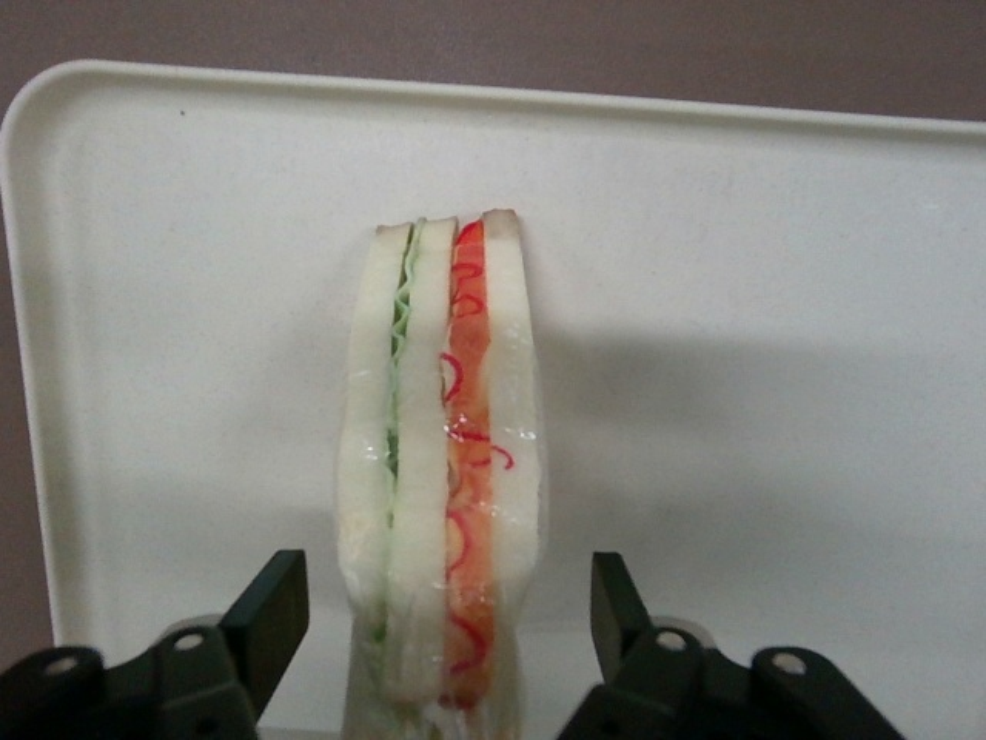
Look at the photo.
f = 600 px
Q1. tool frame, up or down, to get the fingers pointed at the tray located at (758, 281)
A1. Up

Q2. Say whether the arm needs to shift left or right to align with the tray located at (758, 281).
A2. Right

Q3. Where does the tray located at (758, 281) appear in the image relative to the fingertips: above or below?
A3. Above

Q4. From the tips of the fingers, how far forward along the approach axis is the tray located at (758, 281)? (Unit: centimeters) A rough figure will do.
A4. 5 centimeters

